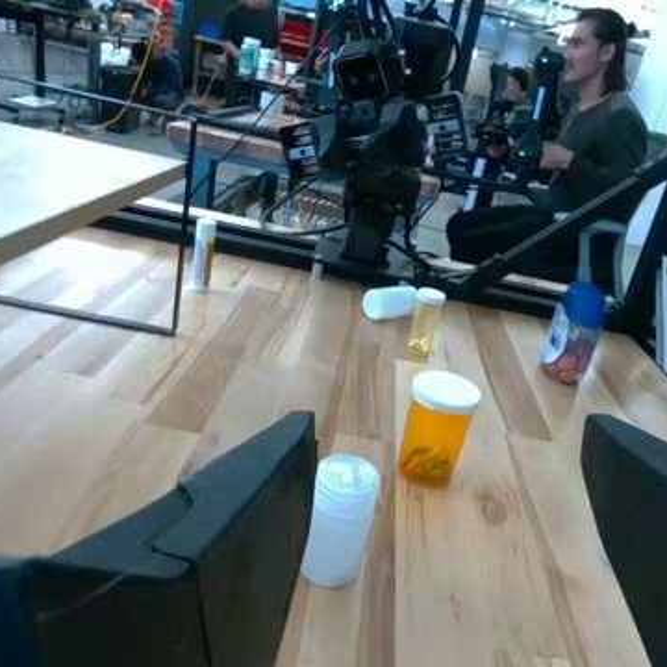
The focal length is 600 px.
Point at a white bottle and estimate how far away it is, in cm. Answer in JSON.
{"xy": [343, 484], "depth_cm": 29.0}
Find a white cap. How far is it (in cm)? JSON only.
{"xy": [447, 391], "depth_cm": 38.6}
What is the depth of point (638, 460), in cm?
8.7
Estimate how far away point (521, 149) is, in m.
0.565
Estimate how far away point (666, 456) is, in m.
0.086
